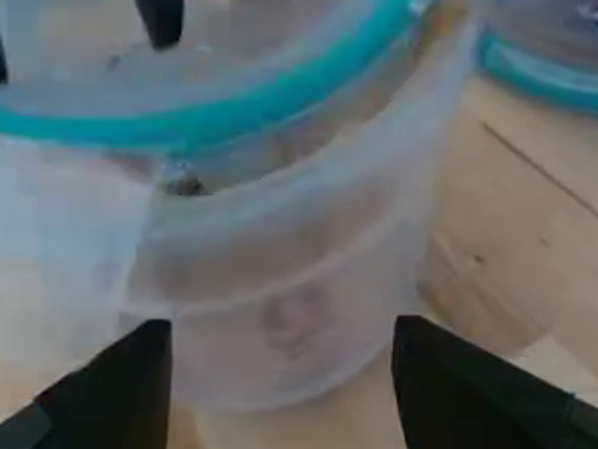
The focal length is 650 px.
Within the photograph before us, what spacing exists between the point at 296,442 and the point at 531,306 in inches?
2.76

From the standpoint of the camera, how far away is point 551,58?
227 millimetres

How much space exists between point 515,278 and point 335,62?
105 mm

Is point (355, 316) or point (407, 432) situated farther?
point (355, 316)

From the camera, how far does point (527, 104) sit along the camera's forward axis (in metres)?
0.229

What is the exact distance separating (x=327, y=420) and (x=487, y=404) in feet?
0.283

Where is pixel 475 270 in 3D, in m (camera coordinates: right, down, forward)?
(0.048, 0.013, 0.184)

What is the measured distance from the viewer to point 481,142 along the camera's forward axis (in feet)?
0.719

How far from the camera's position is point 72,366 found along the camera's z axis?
179mm

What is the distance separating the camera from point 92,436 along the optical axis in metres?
0.063

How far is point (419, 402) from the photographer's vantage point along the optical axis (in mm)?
97

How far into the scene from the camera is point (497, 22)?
24.2 centimetres

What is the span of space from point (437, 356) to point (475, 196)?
120 mm

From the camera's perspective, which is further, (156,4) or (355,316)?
(355,316)

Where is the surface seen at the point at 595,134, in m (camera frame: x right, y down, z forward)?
(0.092, -0.028, 0.215)

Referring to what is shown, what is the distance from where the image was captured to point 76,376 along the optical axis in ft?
0.259

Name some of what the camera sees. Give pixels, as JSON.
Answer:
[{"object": "clear round bowl", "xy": [188, 216]}]

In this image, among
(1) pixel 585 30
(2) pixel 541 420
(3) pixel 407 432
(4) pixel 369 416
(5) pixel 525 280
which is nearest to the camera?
(2) pixel 541 420
